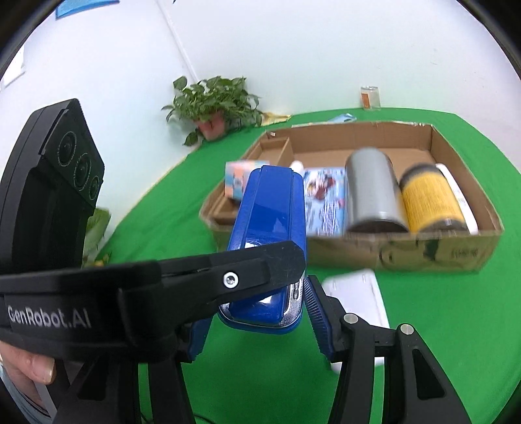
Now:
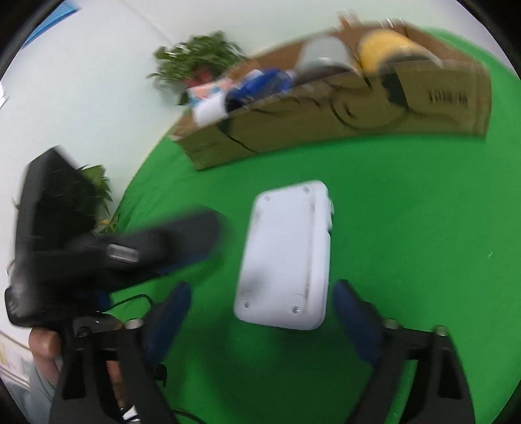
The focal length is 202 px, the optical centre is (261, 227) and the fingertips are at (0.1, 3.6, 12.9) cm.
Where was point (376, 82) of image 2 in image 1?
[422, 243]
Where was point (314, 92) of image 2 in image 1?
[374, 242]
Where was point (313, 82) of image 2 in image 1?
[376, 234]
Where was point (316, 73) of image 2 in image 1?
[378, 224]
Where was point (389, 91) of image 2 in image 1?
[426, 248]
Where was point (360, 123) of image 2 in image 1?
[396, 264]
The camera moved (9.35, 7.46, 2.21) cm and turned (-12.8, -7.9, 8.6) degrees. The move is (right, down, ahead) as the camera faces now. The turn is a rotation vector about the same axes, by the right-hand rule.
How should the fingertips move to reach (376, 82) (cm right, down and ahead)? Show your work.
Match in image 1: (422, 243)
Lens distortion: too large to triangulate
Estimated depth ~ 11.2 cm
Right of the camera ~ 9.4 cm
Down from the camera ~ -11.8 cm
From the fingertips = (right, down, depth) - fingertips = (9.4, -11.8, 11.2) - (0.1, 3.6, 12.9) = (9.3, -15.4, -1.7) cm
Between the fingers? no
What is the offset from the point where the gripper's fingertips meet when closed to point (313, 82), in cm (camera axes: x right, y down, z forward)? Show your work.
Match in image 1: (376, 234)
Lens distortion: noticeable, but triangulation still works here
Without the rotation = (376, 234) rotated by (12.8, 7.9, -8.6) degrees = (417, 165)
Shift in x = 417 - 313 = 104 px
Pixels from centre = 417 - 261 = 156 px
Depth = (focal length * move right - pixels from centre * move ahead) / shift = (202 * 9.35 - 156 * 2.21) / 104 = (1888.7 - 344.76) / 104 = 1543.94 / 104 = 14.8 cm
Right of the camera ~ 4.8 cm
Down from the camera ~ -13.5 cm
From the fingertips = (right, down, depth) - fingertips = (4.8, -13.5, 14.8) - (0.1, 3.6, 12.9) = (4.7, -17.1, 1.9) cm
Between the fingers? no
